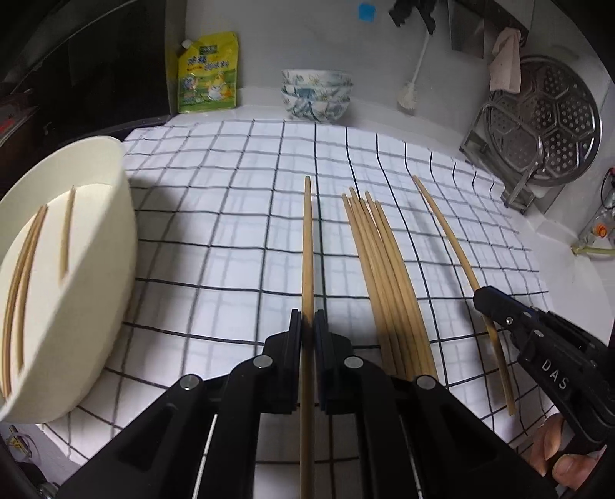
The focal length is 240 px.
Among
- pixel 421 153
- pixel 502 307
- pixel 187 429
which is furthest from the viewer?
pixel 421 153

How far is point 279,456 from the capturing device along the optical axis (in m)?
0.10

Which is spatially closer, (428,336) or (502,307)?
(502,307)

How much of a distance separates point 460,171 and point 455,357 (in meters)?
0.31

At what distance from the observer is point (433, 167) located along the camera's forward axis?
0.32 meters

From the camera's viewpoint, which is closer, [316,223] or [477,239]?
[316,223]

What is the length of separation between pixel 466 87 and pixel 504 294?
0.52m

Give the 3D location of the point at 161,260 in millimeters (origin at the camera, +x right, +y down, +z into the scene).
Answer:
(-121, 2, 169)

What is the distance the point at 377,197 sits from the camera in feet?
0.84

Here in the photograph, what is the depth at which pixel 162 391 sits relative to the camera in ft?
0.36

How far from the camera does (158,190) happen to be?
0.711 feet

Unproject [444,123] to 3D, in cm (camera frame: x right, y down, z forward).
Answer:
(32.6, -31.8, 42.3)

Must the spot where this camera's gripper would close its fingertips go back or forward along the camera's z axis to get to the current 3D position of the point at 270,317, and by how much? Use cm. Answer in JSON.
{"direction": "forward", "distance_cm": 2.6}

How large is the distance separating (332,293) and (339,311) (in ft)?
0.05

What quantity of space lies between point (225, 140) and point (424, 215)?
0.28m

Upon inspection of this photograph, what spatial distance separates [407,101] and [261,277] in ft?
1.55

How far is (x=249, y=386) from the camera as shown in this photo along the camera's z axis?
6.5 centimetres

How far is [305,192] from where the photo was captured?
0.727 feet

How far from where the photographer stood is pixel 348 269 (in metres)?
0.19

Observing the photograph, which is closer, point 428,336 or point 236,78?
point 428,336

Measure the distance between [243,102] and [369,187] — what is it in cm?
34.1

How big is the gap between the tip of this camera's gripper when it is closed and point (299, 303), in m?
0.04

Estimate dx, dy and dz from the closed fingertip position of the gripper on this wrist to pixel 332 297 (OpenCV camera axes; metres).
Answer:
(0.019, -0.005, 0.043)

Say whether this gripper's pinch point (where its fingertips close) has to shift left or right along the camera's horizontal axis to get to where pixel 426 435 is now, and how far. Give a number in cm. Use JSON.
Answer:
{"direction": "right", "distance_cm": 3.3}

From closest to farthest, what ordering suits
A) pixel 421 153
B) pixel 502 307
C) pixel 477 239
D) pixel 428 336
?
pixel 502 307, pixel 428 336, pixel 477 239, pixel 421 153

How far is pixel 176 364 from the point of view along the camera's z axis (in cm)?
12.4

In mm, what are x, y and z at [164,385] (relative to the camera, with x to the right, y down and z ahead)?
(-91, 82, 113)
